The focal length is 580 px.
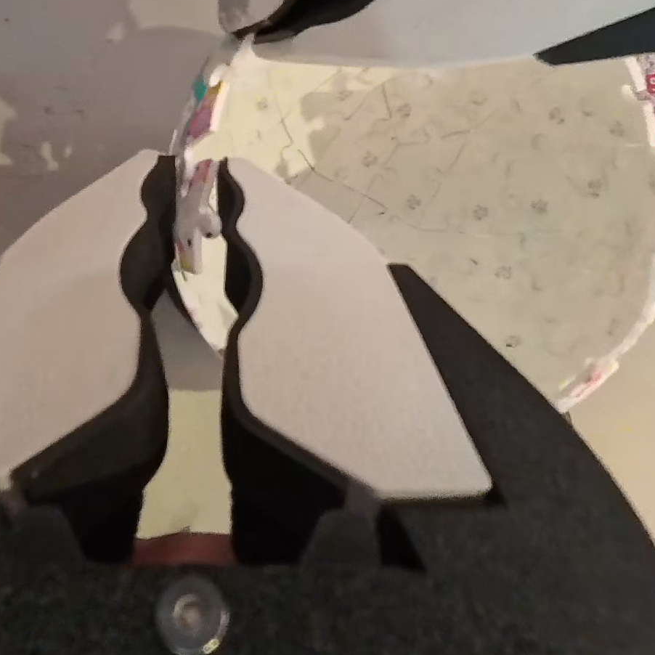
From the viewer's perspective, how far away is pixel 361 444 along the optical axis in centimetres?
7.4

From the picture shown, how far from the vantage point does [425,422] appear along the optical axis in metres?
0.08

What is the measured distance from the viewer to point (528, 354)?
187mm

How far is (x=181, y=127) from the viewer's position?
135 millimetres

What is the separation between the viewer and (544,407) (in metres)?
0.08

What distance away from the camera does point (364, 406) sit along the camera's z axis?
78mm

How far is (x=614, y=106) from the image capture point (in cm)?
17.1

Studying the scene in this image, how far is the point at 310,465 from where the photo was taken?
0.07 meters
